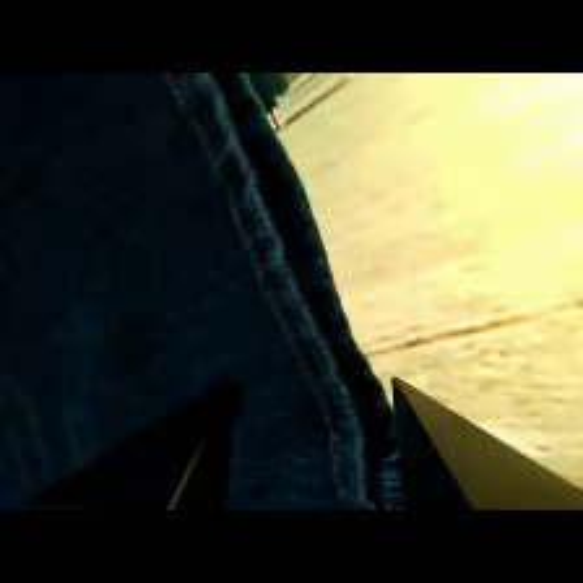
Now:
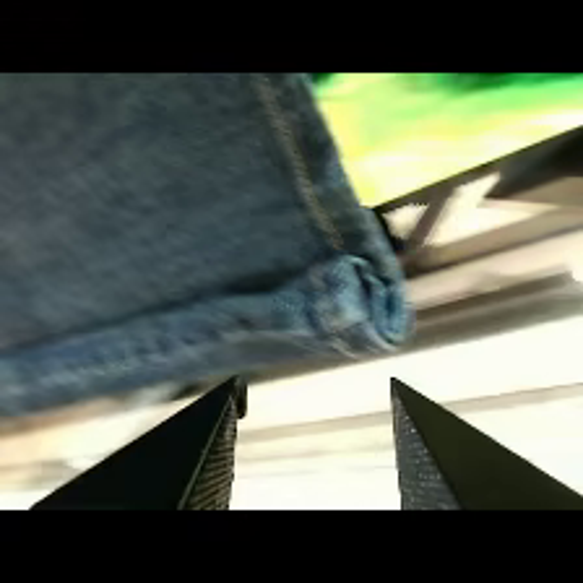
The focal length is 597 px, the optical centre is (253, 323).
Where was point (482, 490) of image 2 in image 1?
on the gripper
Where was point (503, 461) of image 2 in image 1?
on the gripper
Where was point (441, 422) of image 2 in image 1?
on the gripper
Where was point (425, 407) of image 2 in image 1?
on the gripper
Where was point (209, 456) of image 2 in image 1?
on the gripper
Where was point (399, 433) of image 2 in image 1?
on the gripper
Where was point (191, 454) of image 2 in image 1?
on the gripper
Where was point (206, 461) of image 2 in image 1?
on the gripper
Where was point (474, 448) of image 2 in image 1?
on the gripper
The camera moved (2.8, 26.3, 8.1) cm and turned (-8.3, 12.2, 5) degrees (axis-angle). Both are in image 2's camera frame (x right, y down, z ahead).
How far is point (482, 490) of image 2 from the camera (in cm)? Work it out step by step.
Match in image 1: it moves with the camera, so can't triangulate
Depth by eye ≈ 10.2 cm
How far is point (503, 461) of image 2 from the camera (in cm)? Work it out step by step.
Match in image 1: it moves with the camera, so can't triangulate
Depth by eye ≈ 11.2 cm
